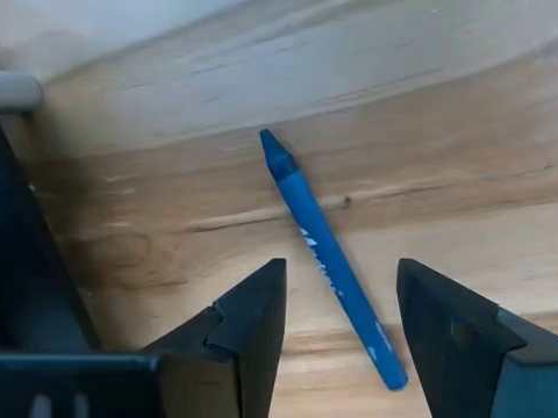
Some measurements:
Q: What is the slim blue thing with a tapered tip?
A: It is a blue crayon in a blue wrapper.
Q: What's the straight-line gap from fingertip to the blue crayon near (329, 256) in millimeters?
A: 9
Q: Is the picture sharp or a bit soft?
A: The picture is a bit soft, with fine details such as the small printed marks blurred.
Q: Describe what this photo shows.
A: A blue crayon lies diagonally on a surface with light and brown wood grain. Two dark gripper fingers reach in from the bottom, one on each side of the crayon's lower end. Part of a dark object and a rounded light grey piece show at the left edge.
